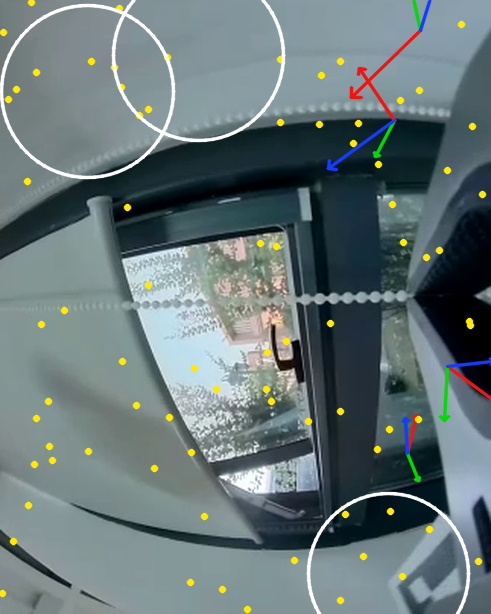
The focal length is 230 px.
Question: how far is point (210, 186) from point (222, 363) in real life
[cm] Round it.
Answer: Around 43 cm

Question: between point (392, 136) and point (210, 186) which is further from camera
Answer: Point (210, 186)

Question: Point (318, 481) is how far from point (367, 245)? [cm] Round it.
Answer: Around 42 cm

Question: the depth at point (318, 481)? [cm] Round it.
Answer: Around 36 cm

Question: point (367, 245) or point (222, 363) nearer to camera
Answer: Point (367, 245)

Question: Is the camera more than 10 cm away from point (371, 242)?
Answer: Yes

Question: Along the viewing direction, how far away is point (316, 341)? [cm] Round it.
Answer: Around 24 cm

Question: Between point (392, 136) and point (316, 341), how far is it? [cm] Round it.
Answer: Around 21 cm

